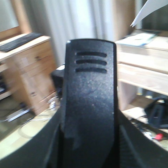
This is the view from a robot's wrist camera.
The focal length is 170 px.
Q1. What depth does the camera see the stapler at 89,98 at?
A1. 9.9 cm

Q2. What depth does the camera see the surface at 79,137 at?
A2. 9.5 cm

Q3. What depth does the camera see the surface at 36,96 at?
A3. 172.7 cm

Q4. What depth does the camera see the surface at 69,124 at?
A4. 9.6 cm

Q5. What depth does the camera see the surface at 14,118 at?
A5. 177.5 cm

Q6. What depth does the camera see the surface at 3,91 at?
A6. 207.9 cm

